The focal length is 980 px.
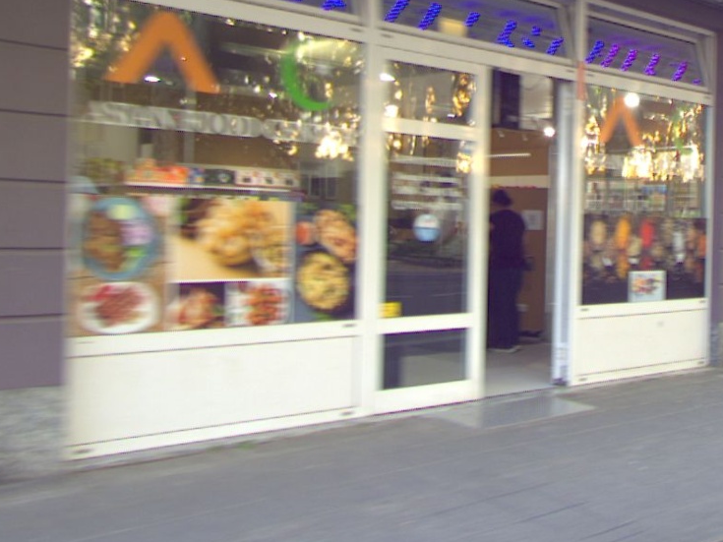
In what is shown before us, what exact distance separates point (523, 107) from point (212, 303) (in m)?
5.30

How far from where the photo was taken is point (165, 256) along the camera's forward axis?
543 cm

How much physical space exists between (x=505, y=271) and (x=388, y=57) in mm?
3585

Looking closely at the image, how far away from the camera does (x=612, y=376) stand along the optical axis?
7693mm

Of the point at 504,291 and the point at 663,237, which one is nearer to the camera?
the point at 663,237

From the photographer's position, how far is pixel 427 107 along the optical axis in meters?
6.49

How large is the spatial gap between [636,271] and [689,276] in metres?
0.71

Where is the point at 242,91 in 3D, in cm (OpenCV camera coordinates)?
(-218, -323, 1853)

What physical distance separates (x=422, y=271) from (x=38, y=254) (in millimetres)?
5255

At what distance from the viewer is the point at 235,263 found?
5.65 meters

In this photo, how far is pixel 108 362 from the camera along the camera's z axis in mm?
5280

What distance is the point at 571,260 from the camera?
742 centimetres

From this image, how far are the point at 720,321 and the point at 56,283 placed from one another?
5.93m

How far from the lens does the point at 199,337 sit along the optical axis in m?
5.57

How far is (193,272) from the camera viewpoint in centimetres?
555

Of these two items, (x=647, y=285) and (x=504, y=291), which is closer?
(x=647, y=285)

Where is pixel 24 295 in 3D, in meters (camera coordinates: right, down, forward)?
(-1.57, 0.10, 4.85)

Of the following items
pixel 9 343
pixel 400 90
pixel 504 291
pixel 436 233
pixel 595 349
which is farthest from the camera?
pixel 400 90

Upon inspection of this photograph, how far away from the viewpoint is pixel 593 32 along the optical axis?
8.94m

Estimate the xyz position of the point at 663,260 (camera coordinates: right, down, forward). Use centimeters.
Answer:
(257, -8, 808)

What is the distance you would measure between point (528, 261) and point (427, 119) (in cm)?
367

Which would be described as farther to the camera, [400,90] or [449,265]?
[400,90]

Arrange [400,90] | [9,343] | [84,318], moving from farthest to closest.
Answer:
[400,90]
[84,318]
[9,343]
